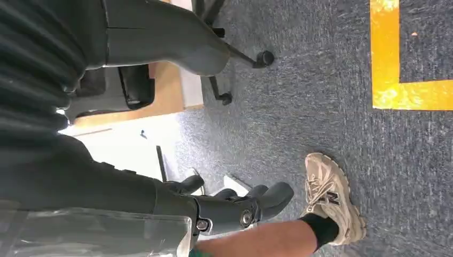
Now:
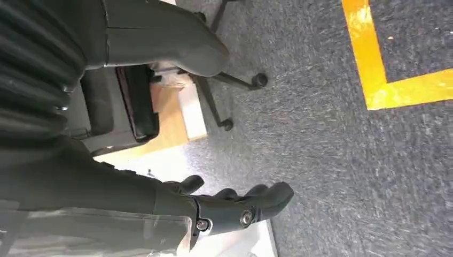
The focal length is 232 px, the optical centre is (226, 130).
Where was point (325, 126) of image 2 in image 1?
[325, 116]
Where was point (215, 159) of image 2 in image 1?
[209, 131]
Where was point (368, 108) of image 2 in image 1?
[374, 106]
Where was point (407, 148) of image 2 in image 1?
[404, 153]
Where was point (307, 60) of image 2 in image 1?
[319, 44]
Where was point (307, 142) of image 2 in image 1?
[304, 129]
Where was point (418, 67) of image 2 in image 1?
[436, 71]
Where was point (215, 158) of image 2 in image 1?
[209, 130]
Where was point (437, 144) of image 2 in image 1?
[435, 154]
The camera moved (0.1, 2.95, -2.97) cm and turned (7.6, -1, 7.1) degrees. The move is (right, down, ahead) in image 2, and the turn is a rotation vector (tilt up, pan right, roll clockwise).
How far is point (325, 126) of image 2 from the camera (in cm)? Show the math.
Same point in image 1: (325, 116)
Lens distortion: small
With the camera's turn undone = (325, 116) rotated by (-7.6, 1, -7.1) degrees = (329, 134)
Shift in y = 134 - 126 = 8 px, too small to triangulate
Depth: about 78.6 cm
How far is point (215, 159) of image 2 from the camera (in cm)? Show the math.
Same point in image 1: (209, 131)
Lens distortion: small
With the camera's turn undone = (209, 131) rotated by (-7.6, 1, -7.1) degrees = (215, 164)
Shift in y = 164 - 159 = 5 px, too small to triangulate
Depth: about 155.2 cm
